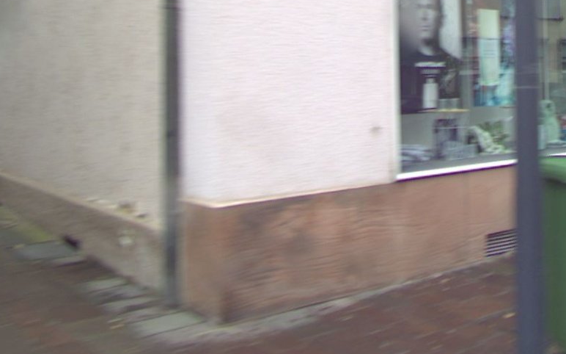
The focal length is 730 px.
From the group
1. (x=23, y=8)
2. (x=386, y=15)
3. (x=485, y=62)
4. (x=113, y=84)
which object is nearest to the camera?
(x=386, y=15)

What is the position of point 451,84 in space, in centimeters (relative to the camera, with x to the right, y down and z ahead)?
(151, -79, 634)

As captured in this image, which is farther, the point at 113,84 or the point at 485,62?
the point at 485,62

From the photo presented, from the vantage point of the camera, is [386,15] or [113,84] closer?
[386,15]

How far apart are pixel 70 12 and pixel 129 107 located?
4.98 feet

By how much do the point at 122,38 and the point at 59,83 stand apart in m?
1.57

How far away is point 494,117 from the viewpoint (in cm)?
731

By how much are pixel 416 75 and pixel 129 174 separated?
2453 millimetres

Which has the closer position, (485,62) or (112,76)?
(112,76)

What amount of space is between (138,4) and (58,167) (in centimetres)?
227

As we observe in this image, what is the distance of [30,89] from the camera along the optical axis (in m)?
7.58

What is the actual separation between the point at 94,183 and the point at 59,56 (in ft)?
4.32

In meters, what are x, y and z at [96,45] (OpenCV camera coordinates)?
(-1.52, -1.04, 6.00)

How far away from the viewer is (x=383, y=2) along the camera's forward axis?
507 centimetres

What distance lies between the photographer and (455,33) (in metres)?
6.35

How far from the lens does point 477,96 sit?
21.5 ft

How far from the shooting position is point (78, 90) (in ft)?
21.1

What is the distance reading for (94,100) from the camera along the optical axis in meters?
6.10

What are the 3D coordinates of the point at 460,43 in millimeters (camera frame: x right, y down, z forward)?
(1595, -1143, 6377)

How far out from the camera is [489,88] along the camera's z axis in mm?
6598

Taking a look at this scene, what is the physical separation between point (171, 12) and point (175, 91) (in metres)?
0.48

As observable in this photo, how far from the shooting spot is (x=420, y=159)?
5689 millimetres

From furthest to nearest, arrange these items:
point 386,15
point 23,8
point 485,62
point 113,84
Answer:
point 23,8 → point 485,62 → point 113,84 → point 386,15
